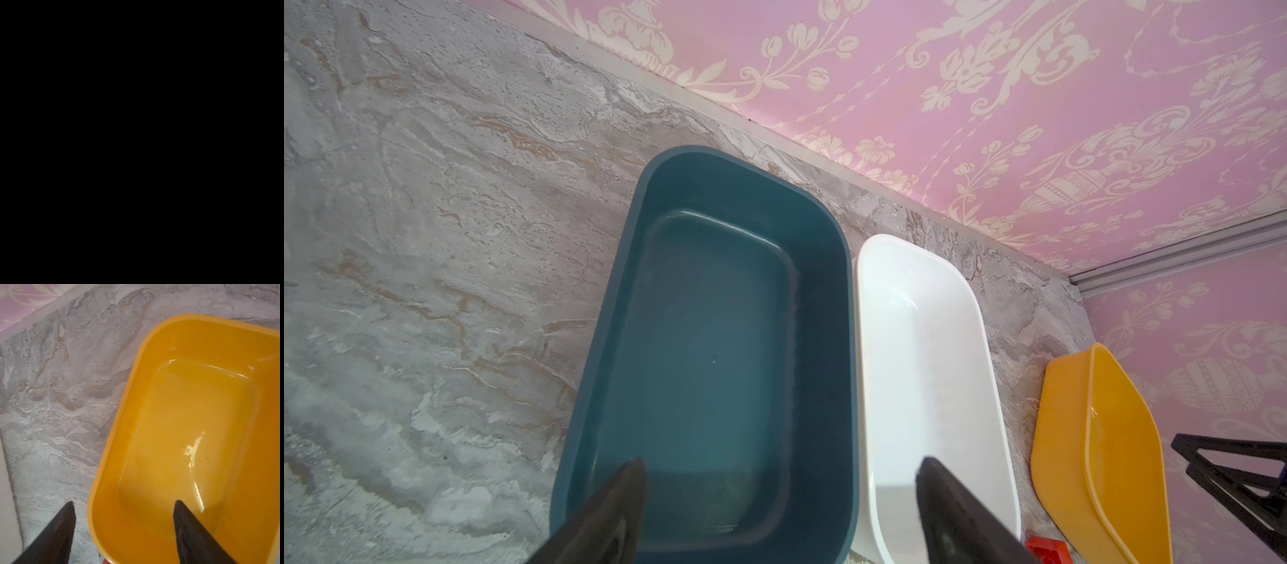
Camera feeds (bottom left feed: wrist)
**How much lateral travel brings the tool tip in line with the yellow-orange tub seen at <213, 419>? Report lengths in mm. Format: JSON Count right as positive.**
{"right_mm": 119}

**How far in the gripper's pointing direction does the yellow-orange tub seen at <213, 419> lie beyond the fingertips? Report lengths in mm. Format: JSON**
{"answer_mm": 120}

